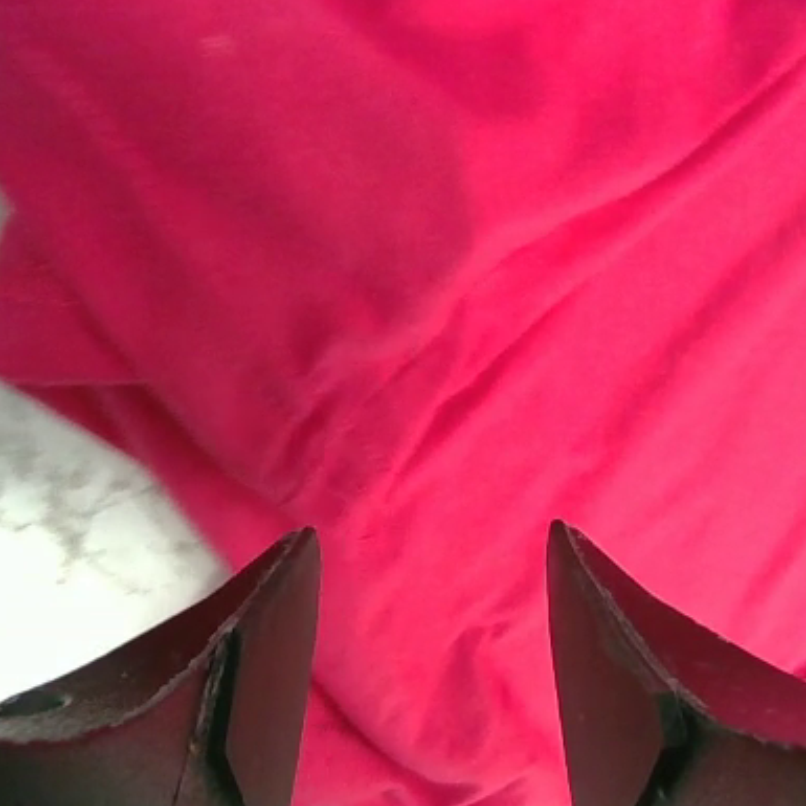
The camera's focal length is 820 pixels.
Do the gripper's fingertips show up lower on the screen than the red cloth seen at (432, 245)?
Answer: Yes.
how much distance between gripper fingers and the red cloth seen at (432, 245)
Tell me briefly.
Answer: About 5 cm.
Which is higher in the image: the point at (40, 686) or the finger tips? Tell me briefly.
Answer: In the image, the finger tips appear higher than the point at (40, 686).
